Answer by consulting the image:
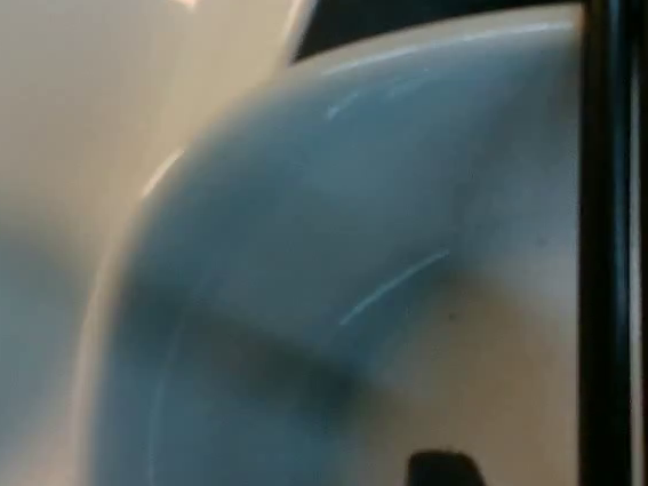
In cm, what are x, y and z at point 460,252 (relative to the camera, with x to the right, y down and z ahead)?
(1.8, 0.1, 13.9)

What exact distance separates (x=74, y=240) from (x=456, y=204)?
5.3 cm

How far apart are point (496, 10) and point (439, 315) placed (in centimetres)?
4.2

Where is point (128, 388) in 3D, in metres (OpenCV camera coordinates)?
(-0.024, 0.018, 0.127)

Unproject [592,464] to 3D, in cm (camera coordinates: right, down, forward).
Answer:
(2.9, 2.4, 11.4)

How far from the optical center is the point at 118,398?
12.7cm

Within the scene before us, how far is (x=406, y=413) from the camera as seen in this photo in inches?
5.75

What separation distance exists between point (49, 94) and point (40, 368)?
0.127 ft

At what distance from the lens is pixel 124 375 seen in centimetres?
12.6

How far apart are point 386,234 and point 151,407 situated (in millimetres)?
37

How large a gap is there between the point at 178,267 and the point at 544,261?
4.9 centimetres

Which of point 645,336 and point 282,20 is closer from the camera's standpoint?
point 645,336

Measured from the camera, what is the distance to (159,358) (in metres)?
0.129

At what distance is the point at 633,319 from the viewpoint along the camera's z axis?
0.113 meters

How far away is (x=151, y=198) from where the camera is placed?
12.0cm

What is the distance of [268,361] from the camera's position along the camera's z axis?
5.42 inches

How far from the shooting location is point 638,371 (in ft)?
0.369

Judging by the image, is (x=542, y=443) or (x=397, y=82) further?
(x=542, y=443)

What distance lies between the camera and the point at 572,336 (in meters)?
0.142

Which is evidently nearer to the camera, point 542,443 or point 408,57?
point 408,57

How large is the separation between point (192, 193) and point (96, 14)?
3.5 cm
